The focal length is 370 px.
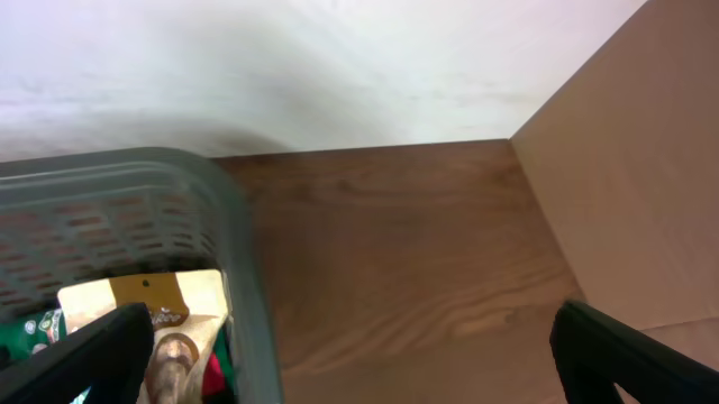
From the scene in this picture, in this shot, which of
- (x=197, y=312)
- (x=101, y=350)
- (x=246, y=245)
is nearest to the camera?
(x=101, y=350)

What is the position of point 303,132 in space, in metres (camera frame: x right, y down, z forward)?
(-0.087, -0.112, 0.606)

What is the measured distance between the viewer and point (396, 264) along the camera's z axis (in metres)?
0.591

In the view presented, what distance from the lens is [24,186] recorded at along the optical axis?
25.7 cm

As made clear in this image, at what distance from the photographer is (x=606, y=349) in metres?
0.074

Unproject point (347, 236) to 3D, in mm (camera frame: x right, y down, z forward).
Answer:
(-14, 58, 595)

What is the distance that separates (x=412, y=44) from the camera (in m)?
0.479

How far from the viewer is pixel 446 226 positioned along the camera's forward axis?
646mm

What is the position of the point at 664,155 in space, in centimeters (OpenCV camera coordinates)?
(42.0, -6.2, 49.1)

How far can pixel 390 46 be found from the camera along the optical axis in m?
0.475

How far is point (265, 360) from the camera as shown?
230 millimetres

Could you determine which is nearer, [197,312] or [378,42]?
[197,312]

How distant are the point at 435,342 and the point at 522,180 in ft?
1.266

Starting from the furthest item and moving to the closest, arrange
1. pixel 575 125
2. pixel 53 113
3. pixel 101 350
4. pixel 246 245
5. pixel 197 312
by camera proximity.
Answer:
pixel 575 125
pixel 53 113
pixel 197 312
pixel 246 245
pixel 101 350

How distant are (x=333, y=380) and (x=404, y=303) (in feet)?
0.506

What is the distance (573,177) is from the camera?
2.079 feet

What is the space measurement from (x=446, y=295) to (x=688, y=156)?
371 millimetres

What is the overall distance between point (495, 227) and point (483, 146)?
18.4 centimetres

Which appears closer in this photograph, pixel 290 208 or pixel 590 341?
pixel 590 341

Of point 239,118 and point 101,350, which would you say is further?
point 239,118

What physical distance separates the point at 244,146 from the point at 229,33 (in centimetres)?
22.6

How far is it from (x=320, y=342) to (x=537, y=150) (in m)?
0.538

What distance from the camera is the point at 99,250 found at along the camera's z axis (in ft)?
1.101
